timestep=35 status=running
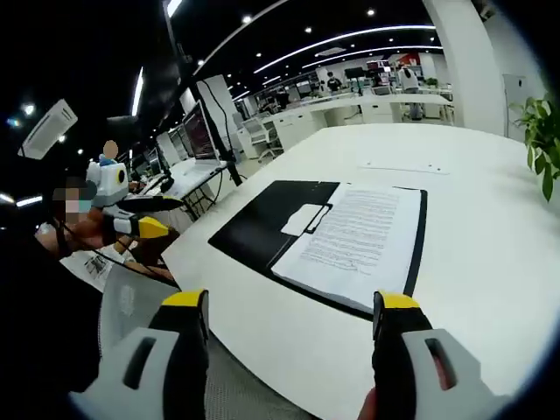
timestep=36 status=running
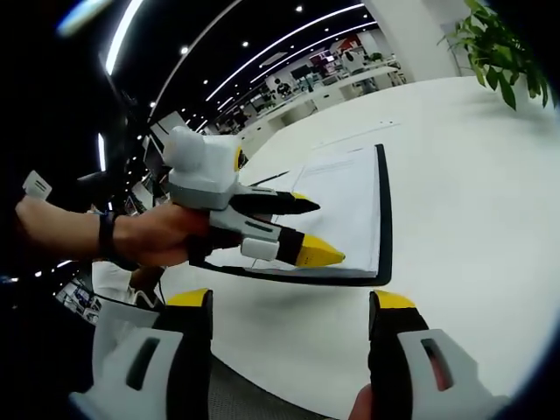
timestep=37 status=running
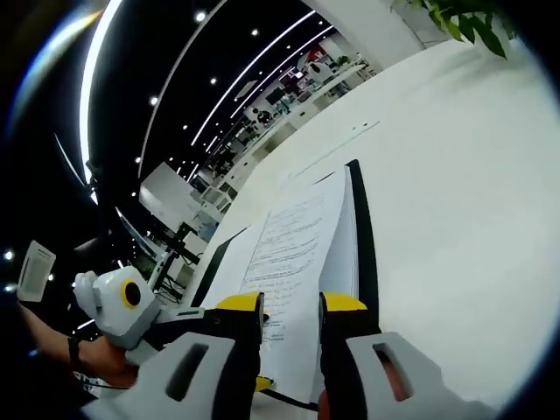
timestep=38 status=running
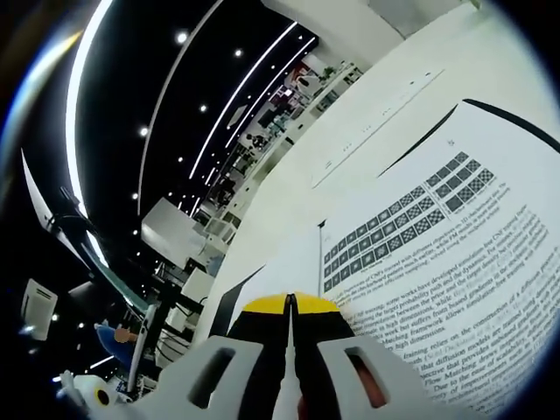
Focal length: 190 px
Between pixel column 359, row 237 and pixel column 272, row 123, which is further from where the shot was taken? pixel column 272, row 123
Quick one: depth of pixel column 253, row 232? 486 mm
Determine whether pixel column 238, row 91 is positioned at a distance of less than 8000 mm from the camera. yes
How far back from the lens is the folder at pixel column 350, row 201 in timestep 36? 271 mm
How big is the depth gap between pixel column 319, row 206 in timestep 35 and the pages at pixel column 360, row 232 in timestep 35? 125 mm
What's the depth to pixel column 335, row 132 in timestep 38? 403 mm
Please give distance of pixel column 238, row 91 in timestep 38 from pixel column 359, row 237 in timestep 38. 5349 mm
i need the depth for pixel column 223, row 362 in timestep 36 179 mm
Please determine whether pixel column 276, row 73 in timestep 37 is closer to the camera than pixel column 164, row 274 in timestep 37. no
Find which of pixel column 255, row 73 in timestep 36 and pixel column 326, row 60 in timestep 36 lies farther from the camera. pixel column 255, row 73 in timestep 36
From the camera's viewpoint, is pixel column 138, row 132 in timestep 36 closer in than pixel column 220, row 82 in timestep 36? yes
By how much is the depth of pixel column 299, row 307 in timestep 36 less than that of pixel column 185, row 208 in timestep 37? 3879 mm
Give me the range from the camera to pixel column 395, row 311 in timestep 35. 107 mm
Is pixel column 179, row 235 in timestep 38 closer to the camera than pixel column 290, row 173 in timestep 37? no
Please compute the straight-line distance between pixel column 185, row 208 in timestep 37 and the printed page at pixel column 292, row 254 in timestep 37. 4586 mm
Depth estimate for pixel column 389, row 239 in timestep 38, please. 108 mm
